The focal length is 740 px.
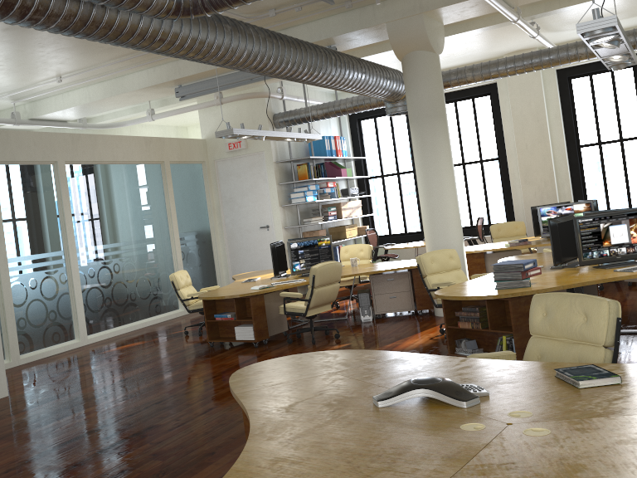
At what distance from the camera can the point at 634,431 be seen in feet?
9.74

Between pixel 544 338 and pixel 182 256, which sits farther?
pixel 182 256

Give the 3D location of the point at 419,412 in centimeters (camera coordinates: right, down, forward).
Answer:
(44, 78, 345)

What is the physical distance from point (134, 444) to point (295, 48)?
4926 millimetres

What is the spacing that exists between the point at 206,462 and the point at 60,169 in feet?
24.6

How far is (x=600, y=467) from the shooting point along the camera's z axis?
264cm

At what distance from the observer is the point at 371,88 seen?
1111 cm

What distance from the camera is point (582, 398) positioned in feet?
11.3

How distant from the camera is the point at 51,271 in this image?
36.6ft

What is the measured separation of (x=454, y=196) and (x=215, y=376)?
4432 mm

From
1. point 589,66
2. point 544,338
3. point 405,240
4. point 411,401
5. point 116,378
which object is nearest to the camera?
point 411,401

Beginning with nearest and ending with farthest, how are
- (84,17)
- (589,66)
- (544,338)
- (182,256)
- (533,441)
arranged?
(533,441), (544,338), (84,17), (182,256), (589,66)

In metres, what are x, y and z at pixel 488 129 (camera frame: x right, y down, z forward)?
(5.05, -3.32, 23.37)

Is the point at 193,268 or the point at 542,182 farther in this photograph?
the point at 542,182

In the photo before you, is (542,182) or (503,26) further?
(542,182)

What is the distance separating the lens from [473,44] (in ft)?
47.8

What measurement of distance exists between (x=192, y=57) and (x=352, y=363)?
3.75 meters

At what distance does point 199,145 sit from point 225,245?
85.7 inches

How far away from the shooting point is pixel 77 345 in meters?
11.4

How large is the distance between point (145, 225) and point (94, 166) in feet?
5.40

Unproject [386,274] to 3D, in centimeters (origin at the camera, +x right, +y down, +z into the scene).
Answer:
(96, 51, 1106)

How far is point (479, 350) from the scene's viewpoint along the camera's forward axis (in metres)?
7.57

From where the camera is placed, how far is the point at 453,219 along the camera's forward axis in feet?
34.8
